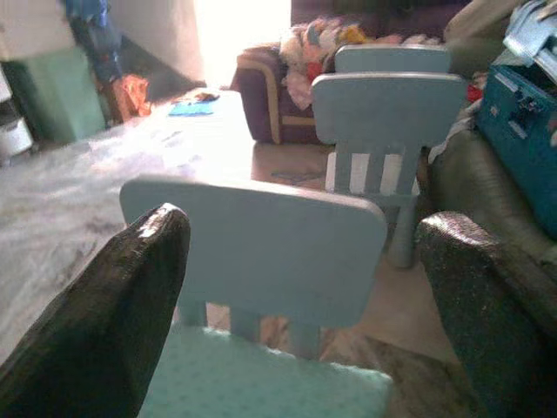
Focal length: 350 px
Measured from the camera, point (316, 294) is 479 mm away.
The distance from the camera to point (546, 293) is 62 mm.
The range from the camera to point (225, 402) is 406 mm.
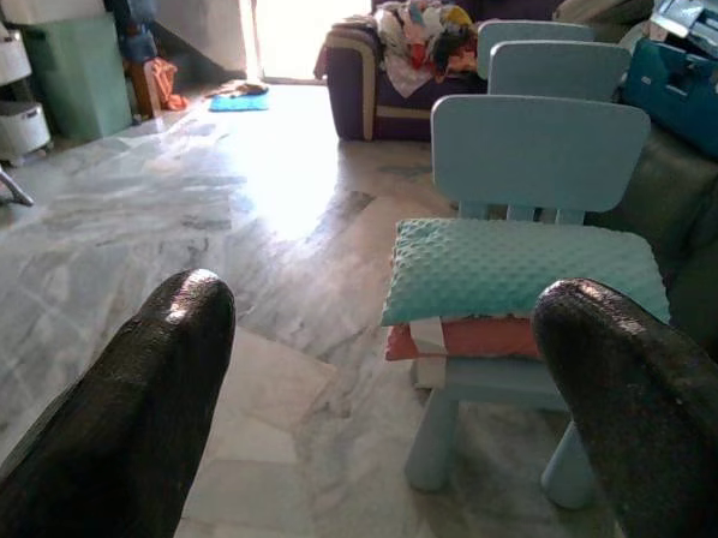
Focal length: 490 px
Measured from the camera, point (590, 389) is 84 mm away.
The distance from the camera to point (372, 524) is 871 mm.
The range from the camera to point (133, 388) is 64 mm.
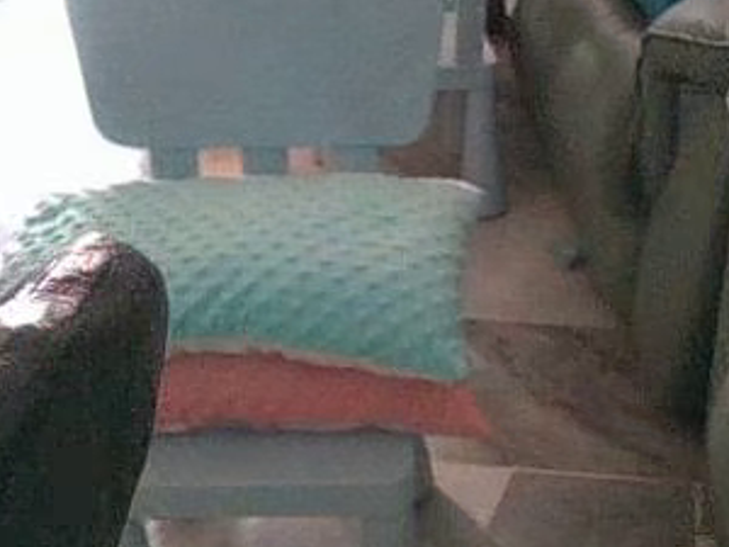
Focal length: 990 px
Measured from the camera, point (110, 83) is 974 mm away.
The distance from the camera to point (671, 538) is 1148 mm.
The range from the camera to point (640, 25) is 1264 mm.
